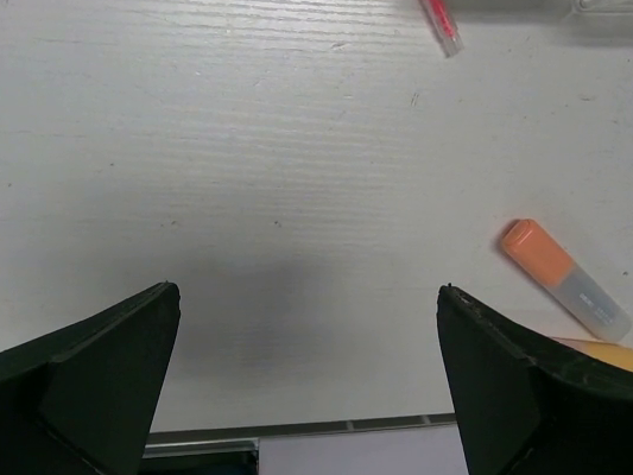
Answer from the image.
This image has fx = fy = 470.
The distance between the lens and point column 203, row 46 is 22.5 cm.
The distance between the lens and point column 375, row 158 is 25.4 cm.
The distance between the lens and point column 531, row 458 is 8.0 cm.
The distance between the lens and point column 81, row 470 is 9.2 cm.
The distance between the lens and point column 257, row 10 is 22.4 cm.
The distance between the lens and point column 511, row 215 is 27.7 cm.
